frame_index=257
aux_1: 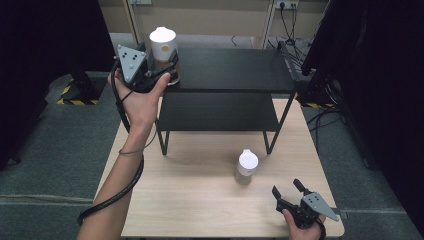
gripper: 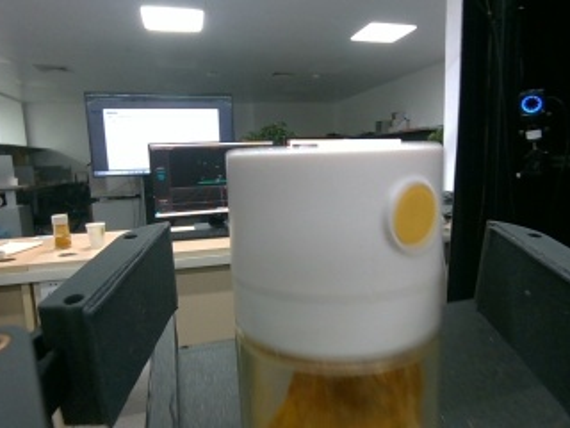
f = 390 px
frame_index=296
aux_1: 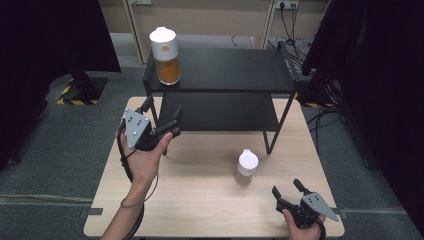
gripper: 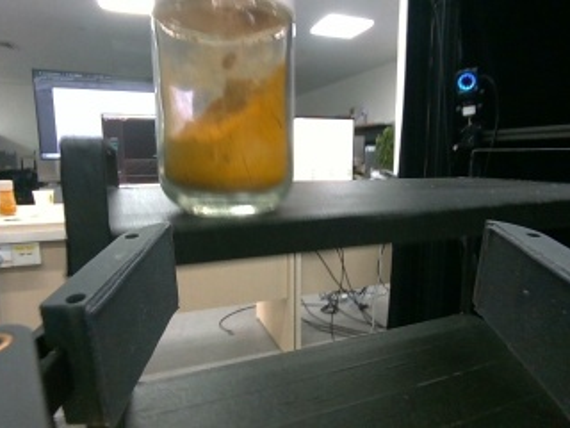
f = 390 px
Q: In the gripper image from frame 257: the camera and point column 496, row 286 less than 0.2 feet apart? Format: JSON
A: {"value": false}
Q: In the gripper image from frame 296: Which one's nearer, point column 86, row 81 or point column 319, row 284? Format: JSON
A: {"value": "point column 319, row 284"}
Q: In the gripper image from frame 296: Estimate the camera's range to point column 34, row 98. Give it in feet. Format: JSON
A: {"value_ft": 13.0}
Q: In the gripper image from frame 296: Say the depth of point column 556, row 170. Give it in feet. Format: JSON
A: {"value_ft": 3.4}
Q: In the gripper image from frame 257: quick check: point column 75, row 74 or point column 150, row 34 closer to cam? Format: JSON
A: {"value": "point column 150, row 34"}
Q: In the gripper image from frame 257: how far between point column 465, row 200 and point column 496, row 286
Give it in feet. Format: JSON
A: {"value_ft": 4.2}
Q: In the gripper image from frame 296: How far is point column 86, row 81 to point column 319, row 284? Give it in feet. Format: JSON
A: {"value_ft": 11.7}
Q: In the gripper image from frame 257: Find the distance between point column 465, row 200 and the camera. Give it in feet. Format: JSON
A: {"value_ft": 4.1}
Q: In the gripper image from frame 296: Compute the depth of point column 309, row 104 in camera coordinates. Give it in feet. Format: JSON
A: {"value_ft": 22.9}
